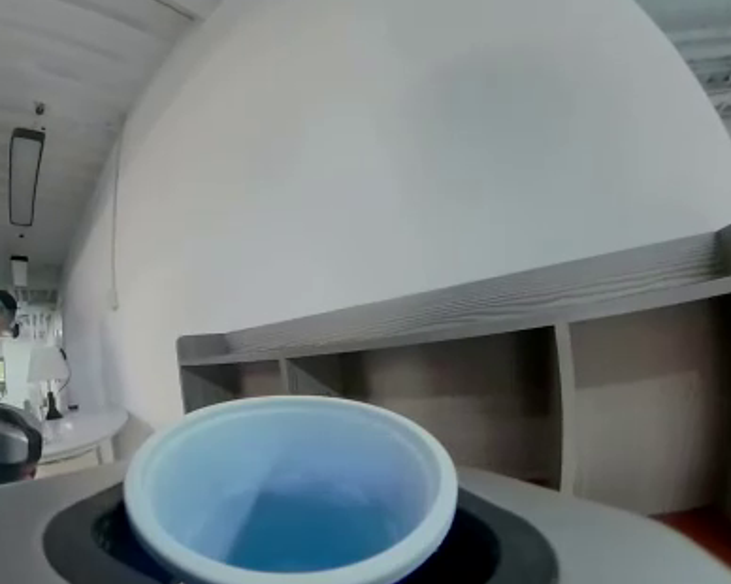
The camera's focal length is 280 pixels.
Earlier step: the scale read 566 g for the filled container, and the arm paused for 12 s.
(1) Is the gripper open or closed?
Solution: I can't tell for sure, because its fingers aren't clearly visible.
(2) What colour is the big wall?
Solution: White
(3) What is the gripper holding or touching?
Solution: A light blue cup
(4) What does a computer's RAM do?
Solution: It temporarily stores the data and programs the computer is currently using.
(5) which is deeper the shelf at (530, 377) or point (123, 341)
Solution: point (123, 341)
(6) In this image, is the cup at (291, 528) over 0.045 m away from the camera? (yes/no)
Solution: Yes
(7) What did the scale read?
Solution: 566 g
